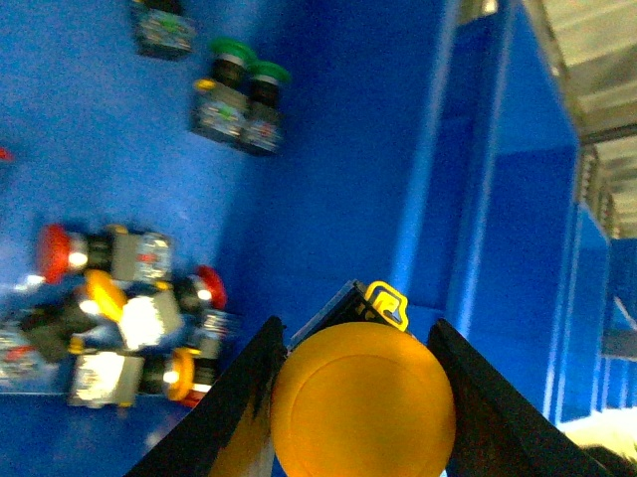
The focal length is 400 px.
What's the real length of the yellow cap at (104, 293), longest dimension, in mm? Digits only.
Answer:
35
the red cap at (55, 249) how wide
(in mm) Digits only.
Answer:
21
The red cap at (55, 249), length end to end, in mm? Digits only.
Answer:
37
Give the depth of the yellow cap at (104, 293) relative to the camera. (in mm) Digits only.
Answer:
248
